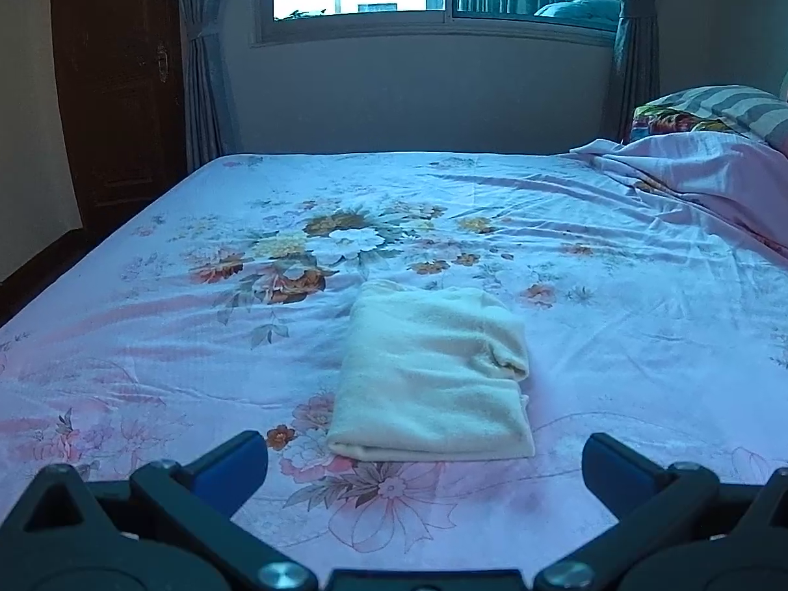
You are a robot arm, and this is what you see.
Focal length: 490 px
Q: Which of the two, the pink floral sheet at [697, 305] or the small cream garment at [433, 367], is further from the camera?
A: the pink floral sheet
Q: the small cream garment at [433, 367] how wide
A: 19.2 cm
